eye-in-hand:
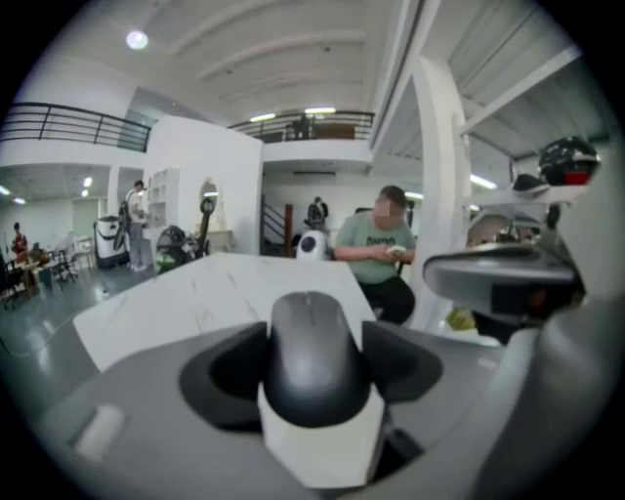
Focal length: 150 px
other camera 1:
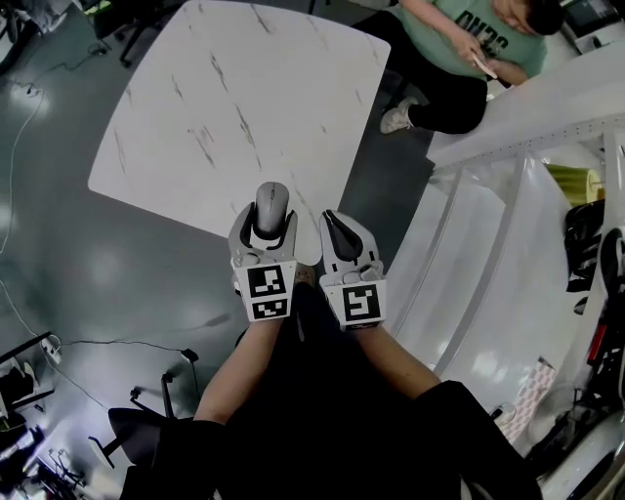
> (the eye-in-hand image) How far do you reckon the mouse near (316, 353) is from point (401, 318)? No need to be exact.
Approximately 1.1 meters
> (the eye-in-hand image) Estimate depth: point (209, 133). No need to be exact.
Approximately 1.7 meters
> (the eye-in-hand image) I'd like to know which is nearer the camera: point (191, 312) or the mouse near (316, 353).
The mouse near (316, 353)
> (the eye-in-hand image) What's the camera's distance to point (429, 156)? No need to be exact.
Approximately 0.7 meters
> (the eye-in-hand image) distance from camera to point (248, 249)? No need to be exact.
Approximately 2.0 meters
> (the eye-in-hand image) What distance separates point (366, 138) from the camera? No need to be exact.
Approximately 2.9 meters
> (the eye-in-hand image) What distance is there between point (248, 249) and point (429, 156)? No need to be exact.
Approximately 2.2 meters
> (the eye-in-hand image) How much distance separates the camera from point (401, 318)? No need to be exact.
Approximately 0.9 meters
